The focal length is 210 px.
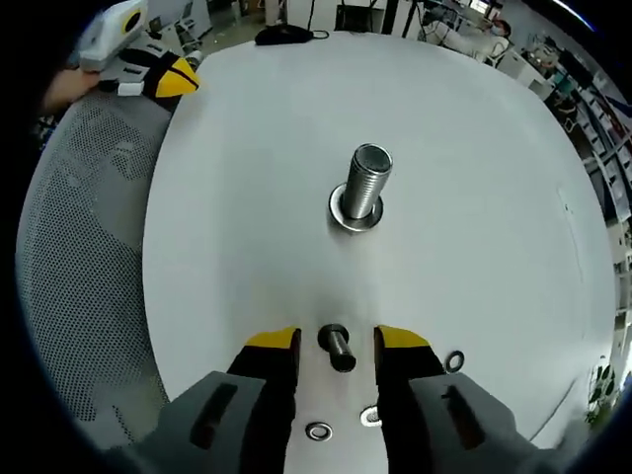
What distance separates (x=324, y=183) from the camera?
0.16 meters

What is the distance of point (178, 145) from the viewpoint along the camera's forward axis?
0.17 metres

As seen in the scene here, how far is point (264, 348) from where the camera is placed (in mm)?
85

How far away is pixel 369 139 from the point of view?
17.6 cm

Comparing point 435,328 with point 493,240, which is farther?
point 493,240

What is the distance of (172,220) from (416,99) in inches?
11.81

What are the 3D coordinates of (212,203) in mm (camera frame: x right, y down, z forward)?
(-95, -26, 151)

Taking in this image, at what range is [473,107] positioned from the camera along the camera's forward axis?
219 millimetres

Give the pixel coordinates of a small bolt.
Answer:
[336,348]

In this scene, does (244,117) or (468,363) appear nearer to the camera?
(468,363)

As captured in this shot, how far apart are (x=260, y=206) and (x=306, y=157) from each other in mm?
57

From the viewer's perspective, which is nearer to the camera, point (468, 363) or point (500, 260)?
point (468, 363)

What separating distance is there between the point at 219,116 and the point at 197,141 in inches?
1.62

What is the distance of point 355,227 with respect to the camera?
0.434 ft

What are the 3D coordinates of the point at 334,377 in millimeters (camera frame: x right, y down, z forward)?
(3, 95, 117)

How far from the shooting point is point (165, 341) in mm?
113

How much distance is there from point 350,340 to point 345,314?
1.8 cm

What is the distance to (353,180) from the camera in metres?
0.10

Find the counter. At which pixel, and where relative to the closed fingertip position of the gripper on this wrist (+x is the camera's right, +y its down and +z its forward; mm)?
(474,197), offset (129, -92, 37)
